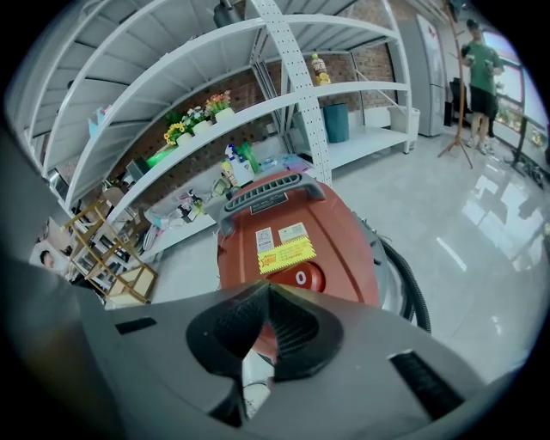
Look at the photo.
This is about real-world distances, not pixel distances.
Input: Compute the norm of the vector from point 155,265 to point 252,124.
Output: 1634mm or so.
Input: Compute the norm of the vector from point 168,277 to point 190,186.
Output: 883mm or so.
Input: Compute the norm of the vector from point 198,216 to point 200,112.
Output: 688mm or so.
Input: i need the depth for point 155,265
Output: Approximately 998mm.
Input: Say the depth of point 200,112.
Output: That's 582mm.
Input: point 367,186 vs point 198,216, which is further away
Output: Point 198,216 is further away.
